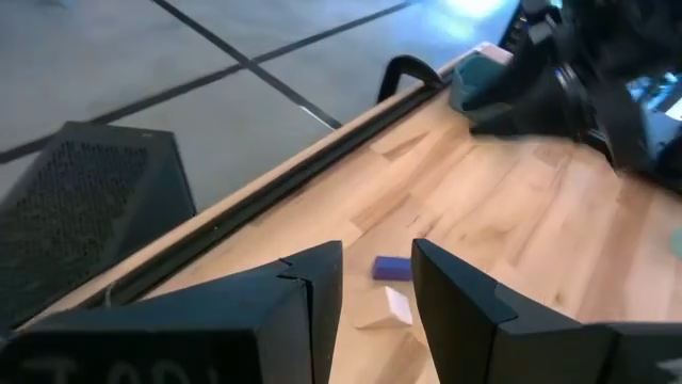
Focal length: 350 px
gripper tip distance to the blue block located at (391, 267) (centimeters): 24.6
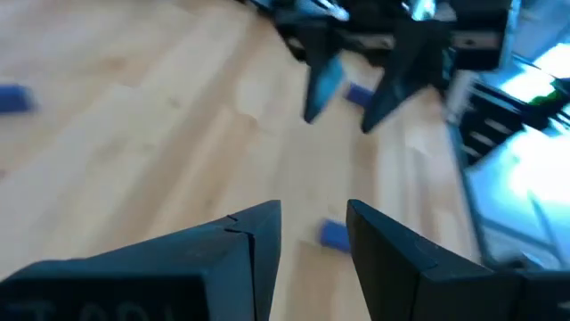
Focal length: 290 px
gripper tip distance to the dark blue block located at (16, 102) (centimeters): 32.6
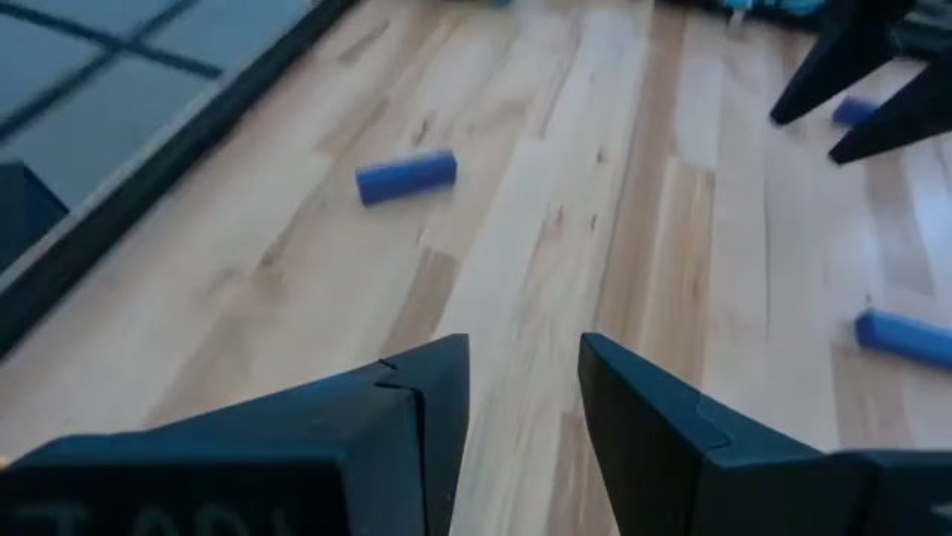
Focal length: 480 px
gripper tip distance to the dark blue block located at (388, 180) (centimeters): 27.6
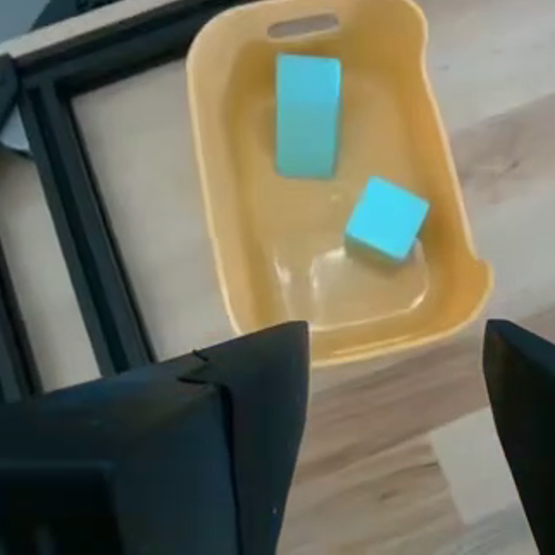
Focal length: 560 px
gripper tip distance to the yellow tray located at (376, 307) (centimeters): 15.9
